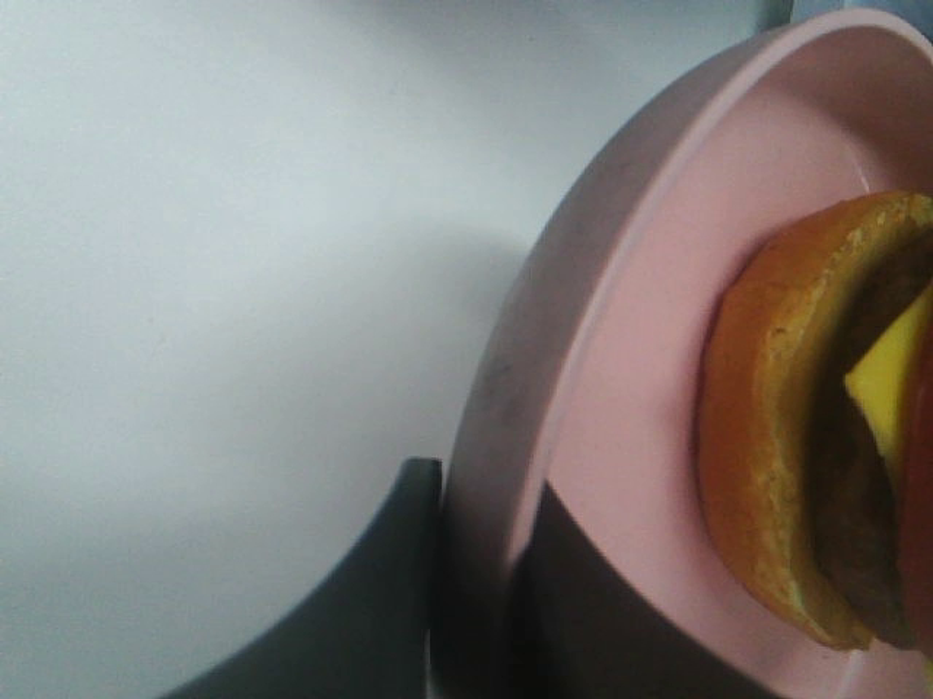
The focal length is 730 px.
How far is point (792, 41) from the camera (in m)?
0.11
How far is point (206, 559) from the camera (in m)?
0.21
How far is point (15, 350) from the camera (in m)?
0.18
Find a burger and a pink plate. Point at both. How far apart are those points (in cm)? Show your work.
Burger: at (814, 408), depth ≈ 15.0 cm
Pink plate: at (808, 117), depth ≈ 15.8 cm
Difference across the image ≈ 6.2 cm
Depth difference = 15.8 - 15.0 = 0.8 cm
Total distance = sqrt(difference across the image^2 + depth difference^2) = sqrt(6.2^2 + 0.8^2) = 6.3 cm
